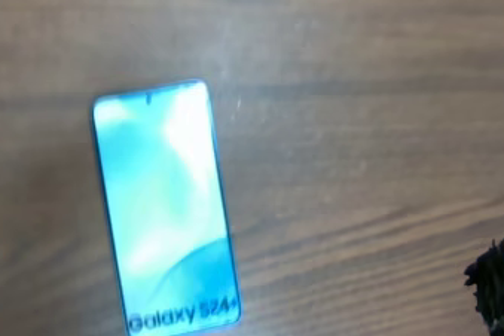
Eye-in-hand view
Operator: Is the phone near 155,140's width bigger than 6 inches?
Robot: Nope
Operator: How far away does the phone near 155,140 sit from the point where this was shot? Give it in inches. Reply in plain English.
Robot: The depth is 12.1 inches.
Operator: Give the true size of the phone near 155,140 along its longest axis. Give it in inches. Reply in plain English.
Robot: Estimated 6.1 inches.
